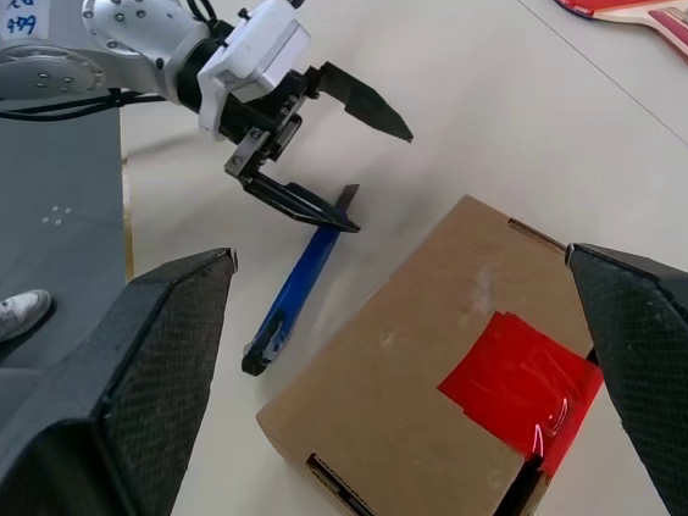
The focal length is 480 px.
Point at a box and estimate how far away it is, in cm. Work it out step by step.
Location: (417, 417)
Opposite edges: (369, 300), (552, 474)
Size in pixels = √((552 - 369)² + (474 - 300)²) = 253 px
True size ≈ 9.4 cm
Distance from the camera = focal length · true size / size in pixels = 480 · 9.4 / 253 = 17.8 cm
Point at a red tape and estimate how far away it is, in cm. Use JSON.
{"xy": [517, 384], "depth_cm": 18.2}
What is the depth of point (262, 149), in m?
0.267
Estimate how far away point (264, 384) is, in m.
0.247
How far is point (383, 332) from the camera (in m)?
0.199
